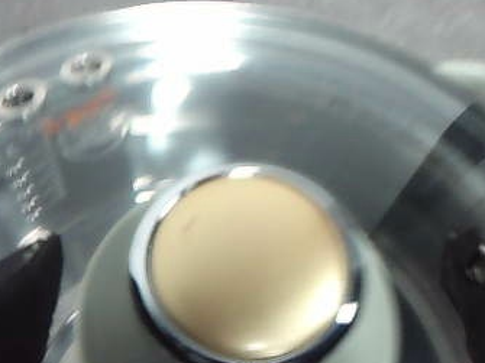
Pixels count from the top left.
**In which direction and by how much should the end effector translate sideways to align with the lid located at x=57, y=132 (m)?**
About 0.065 metres left.

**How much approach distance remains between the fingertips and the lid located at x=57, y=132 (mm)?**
Something like 86 millimetres.

